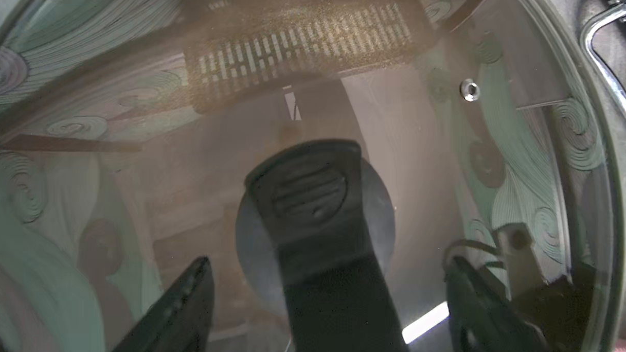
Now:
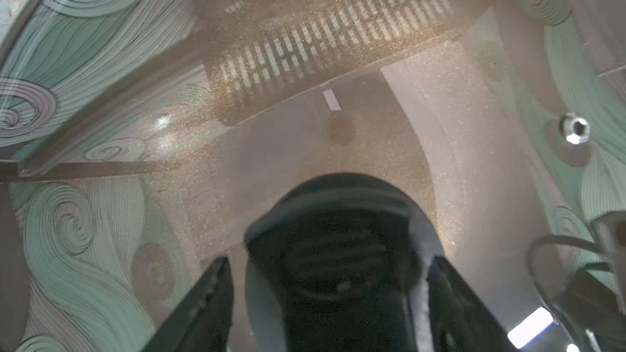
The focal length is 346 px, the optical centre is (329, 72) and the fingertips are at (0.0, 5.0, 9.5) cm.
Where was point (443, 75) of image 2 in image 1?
[395, 91]
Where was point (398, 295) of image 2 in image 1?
[356, 214]
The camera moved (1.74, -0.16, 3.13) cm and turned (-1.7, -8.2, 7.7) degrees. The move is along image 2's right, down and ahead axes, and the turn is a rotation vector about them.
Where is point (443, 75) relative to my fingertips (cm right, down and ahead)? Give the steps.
In image 1: (395, 91)
Lens distortion: small
Without the rotation = (395, 91) rotated by (1.7, 8.2, -7.7) degrees = (449, 69)
Shift in x = 449 − 443 = 6 px, too small to triangulate
Depth ≈ 22.4 cm
Right of the camera = (x − centre x) × depth ÷ focal length = (443 − 329) × 22.4 ÷ 346 = 7.4 cm
Down from the camera = (y − centre y) × depth ÷ focal length = (75 − 72) × 22.4 ÷ 346 = 0.2 cm
From the fingertips = (right, down, depth) − fingertips = (7.4, 0.2, 22.4) − (0.0, 5.0, 9.5) = (7.4, -4.8, 12.9) cm
Is that point where the fingertips would close? no
